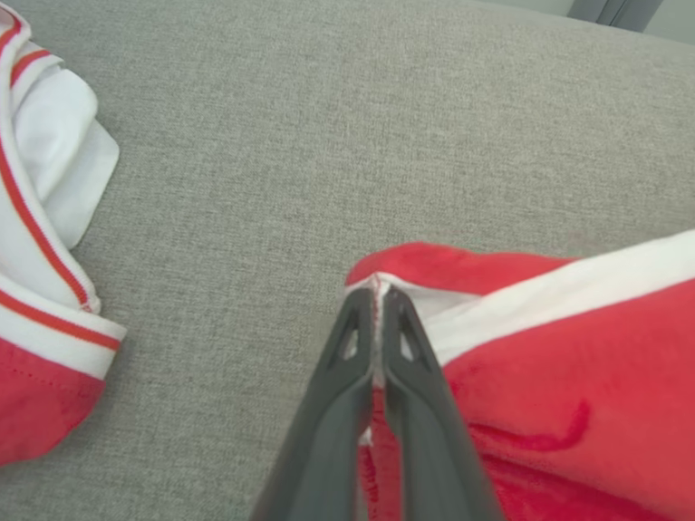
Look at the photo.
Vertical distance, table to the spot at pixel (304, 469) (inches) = 3.5
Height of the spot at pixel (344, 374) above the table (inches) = 3.1
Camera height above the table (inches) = 6.2
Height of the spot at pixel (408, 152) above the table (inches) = 0.0
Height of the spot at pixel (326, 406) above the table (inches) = 3.2
